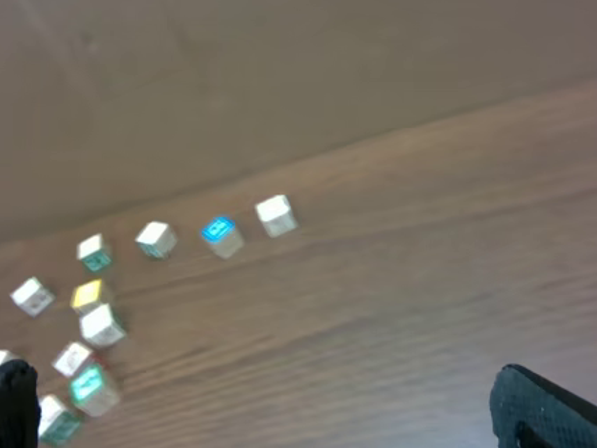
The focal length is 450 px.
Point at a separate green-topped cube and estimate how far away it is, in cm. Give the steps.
Pixel: (92, 387)
Opposite edges: (78, 374), (107, 409)
Span in the image = √((107 - 78)² + (409 - 374)²) = 45 px
True span ≈ 4.3 cm
Depth = focal length · true span / span in the image = 450 · 4.3 / 45 = 43.0 cm
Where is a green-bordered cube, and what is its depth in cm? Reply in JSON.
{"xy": [59, 425], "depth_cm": 40.6}
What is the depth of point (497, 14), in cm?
45.4
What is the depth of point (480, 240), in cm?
40.6
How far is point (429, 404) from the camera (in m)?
0.326
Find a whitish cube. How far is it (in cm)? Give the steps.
Pixel: (157, 238)
Opposite edges: (144, 253), (170, 227)
Span in the image = √((170 - 144)² + (253 - 227)²) = 37 px
True span ≈ 4.4 cm
Depth = focal length · true span / span in the image = 450 · 4.4 / 37 = 53.5 cm
